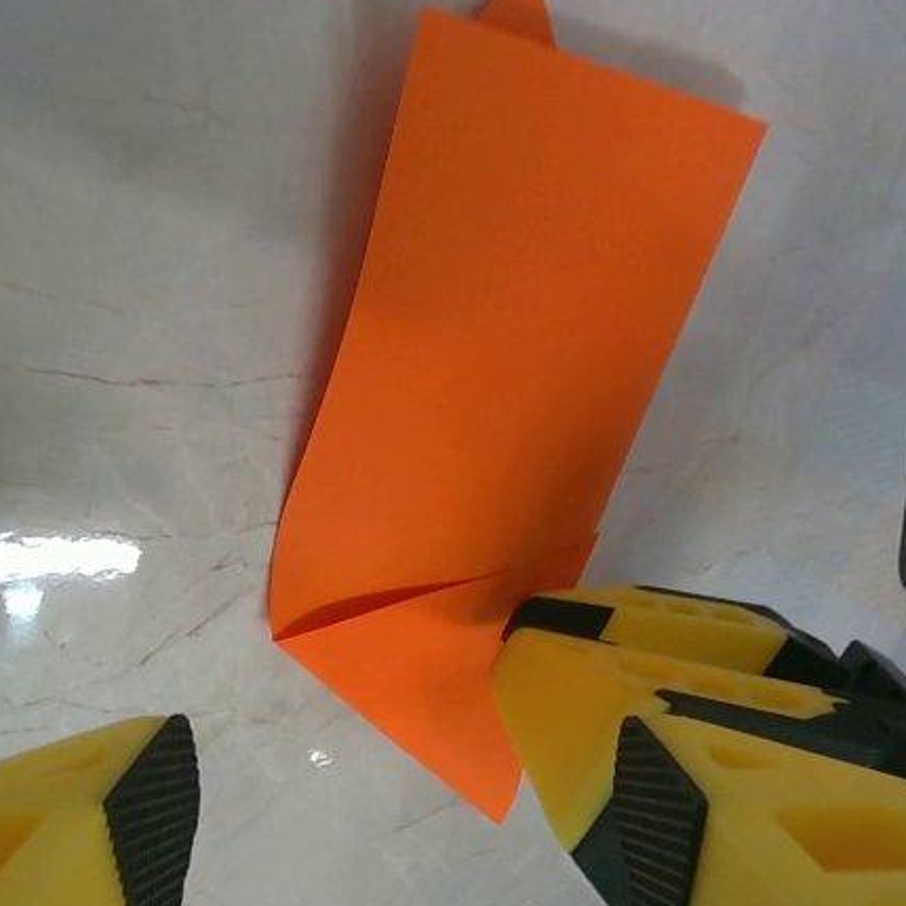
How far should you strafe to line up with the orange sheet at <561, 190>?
I'd say 2.7 cm right.
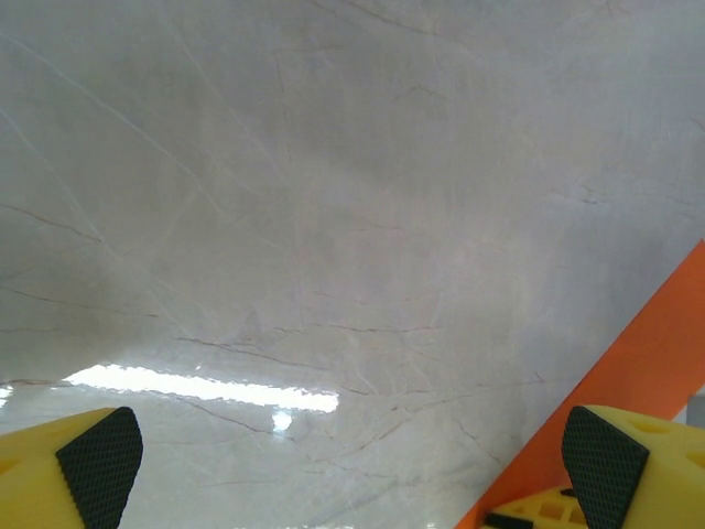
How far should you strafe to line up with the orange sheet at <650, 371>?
I'd say 16.3 cm right.
